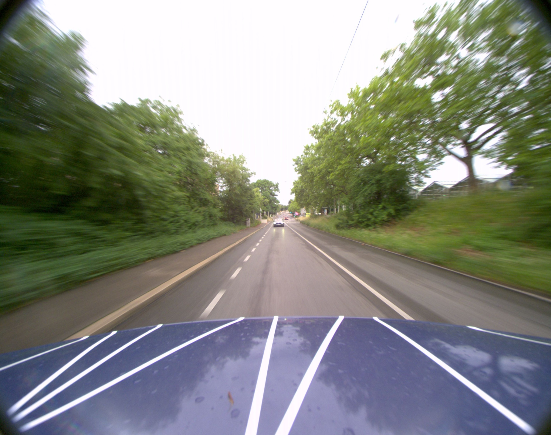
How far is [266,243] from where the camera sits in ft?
41.2

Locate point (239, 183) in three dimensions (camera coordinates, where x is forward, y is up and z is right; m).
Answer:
(22.83, 4.29, -4.38)

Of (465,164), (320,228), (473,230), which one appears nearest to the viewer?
(473,230)

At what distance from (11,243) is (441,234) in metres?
13.3

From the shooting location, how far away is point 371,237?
40.6 ft

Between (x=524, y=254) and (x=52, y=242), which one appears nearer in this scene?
(x=52, y=242)

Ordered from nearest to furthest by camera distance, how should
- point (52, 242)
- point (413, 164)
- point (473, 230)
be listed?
point (52, 242)
point (473, 230)
point (413, 164)

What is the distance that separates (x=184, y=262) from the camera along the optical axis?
22.3 feet

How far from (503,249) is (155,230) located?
12194 millimetres

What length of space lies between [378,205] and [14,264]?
1805cm

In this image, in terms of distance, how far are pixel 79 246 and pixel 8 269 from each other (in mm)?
1140

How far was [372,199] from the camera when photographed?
15655 millimetres

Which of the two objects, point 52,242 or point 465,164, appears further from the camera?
point 465,164

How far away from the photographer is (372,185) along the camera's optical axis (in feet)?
46.3

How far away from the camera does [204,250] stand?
30.7ft

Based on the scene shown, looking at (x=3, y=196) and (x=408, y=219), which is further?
(x=408, y=219)

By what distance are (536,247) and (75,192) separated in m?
14.1

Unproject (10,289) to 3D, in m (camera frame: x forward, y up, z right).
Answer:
(2.96, -1.07, -4.07)

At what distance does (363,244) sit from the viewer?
1185cm

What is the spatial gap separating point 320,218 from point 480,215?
26506 mm

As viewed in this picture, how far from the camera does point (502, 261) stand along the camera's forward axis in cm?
536

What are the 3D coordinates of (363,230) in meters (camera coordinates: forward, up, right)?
(15.30, -0.86, 6.85)

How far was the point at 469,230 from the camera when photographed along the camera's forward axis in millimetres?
8511
